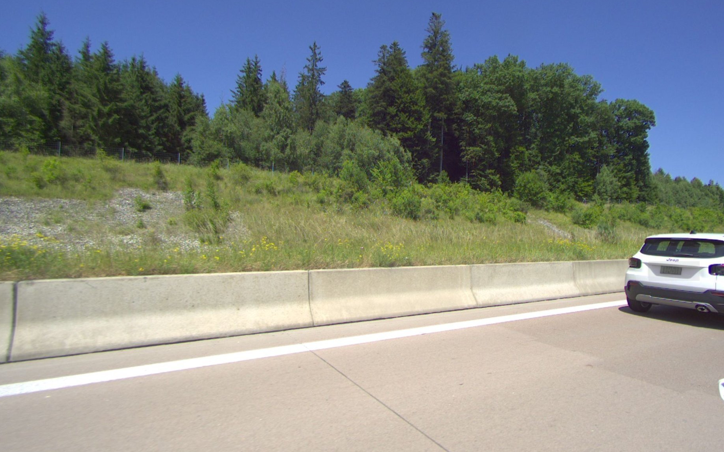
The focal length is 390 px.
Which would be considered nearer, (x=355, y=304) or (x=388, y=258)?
(x=355, y=304)

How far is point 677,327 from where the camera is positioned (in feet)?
16.7

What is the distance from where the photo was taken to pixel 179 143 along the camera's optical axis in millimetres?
60218

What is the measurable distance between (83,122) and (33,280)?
41.8 m

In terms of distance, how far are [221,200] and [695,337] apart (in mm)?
31021

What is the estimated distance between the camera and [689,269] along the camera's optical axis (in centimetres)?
534

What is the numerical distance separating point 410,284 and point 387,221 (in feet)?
104

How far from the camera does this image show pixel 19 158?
3149cm

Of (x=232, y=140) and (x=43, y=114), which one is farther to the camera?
(x=232, y=140)

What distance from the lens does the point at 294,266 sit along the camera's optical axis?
6.25m

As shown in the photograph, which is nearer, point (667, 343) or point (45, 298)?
point (45, 298)

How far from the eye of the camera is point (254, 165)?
47.6m

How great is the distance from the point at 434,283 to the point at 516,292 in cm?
222

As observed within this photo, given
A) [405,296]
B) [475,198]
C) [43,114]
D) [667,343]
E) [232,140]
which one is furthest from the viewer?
[475,198]

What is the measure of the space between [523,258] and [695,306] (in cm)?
370

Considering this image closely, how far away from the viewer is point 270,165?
54354mm

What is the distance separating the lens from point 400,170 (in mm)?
48027

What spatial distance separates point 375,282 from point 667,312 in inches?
161

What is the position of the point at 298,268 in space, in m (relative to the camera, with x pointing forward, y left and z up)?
(6.09, 1.00, -0.64)

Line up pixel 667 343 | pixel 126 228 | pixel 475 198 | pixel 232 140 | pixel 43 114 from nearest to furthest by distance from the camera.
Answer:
pixel 667 343
pixel 126 228
pixel 43 114
pixel 232 140
pixel 475 198

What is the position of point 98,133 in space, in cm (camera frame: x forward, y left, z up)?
(3904, 2653, 896)

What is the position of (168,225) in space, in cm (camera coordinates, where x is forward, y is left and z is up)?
(2840, 1413, 4)

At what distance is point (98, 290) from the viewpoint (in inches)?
185
